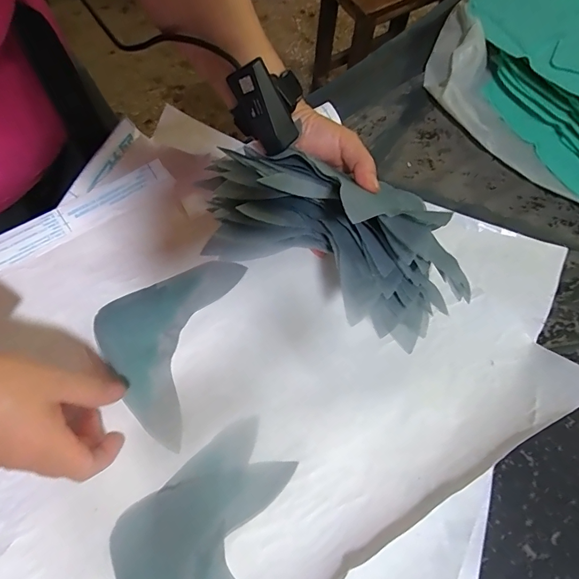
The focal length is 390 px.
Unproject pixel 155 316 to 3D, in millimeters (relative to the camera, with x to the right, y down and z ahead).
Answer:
(-127, 26, 367)

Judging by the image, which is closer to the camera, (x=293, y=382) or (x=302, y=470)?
(x=302, y=470)

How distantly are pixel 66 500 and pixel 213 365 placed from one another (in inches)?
6.36

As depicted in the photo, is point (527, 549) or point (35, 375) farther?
point (527, 549)

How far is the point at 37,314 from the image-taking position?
36.5 centimetres

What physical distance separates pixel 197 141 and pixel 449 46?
0.32 m

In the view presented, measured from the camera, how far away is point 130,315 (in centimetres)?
36.7

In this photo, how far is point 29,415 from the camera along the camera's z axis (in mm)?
261

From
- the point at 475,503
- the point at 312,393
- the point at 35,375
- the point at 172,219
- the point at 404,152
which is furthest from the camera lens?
the point at 404,152

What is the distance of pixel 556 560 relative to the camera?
31.5 cm

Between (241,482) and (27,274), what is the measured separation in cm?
27.9

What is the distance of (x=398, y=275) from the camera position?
0.928 ft

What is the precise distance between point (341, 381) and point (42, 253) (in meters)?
0.31

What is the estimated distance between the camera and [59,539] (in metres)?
0.31

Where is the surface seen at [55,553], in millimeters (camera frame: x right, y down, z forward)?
(-186, 210, 305)

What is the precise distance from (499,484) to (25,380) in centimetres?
38.4

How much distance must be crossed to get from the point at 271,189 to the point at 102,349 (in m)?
0.21

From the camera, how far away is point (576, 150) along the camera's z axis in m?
0.43

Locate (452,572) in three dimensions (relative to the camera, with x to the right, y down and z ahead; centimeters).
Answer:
(11.8, 20.6, 27.9)

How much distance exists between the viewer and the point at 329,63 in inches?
44.78

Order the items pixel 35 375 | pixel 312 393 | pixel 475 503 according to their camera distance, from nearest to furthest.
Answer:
pixel 35 375, pixel 475 503, pixel 312 393

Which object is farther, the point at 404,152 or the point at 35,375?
the point at 404,152

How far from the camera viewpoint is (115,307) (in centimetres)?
37.0
